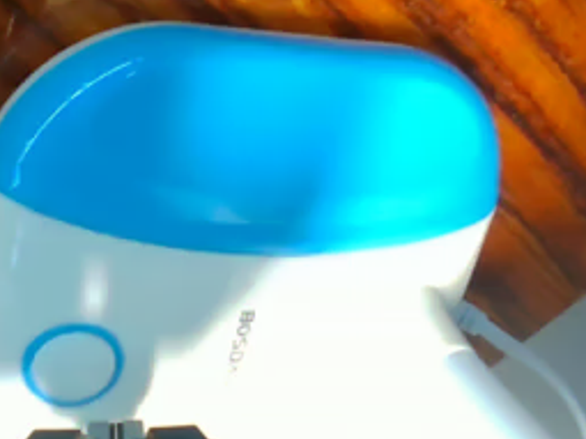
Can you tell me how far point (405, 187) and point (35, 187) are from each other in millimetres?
103

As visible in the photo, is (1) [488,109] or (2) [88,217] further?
(1) [488,109]

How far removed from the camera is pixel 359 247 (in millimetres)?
288

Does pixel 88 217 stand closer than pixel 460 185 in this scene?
Yes

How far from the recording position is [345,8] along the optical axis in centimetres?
28.8

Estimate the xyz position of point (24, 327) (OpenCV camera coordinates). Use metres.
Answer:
(-0.067, 0.027, 0.256)

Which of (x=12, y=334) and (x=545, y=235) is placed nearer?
(x=12, y=334)

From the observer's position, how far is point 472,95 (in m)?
0.300

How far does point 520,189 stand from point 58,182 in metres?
0.172

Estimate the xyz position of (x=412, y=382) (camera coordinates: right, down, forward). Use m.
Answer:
(0.032, 0.044, 0.295)

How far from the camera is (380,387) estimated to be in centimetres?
30.2

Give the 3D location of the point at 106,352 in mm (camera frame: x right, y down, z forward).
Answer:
(-48, 35, 266)

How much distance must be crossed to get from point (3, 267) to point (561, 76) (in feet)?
0.612

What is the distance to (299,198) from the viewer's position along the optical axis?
0.274 metres

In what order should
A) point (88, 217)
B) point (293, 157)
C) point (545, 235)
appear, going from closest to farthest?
point (88, 217)
point (293, 157)
point (545, 235)

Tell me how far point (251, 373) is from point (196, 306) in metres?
0.030

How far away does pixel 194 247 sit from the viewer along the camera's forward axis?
263 millimetres

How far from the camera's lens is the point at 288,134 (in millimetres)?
267

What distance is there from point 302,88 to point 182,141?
0.115 feet

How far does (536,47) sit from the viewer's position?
328 millimetres

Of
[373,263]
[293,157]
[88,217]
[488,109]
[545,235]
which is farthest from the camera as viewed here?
[545,235]

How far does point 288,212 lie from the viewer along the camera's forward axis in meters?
0.273

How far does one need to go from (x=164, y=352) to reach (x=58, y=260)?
0.041 meters
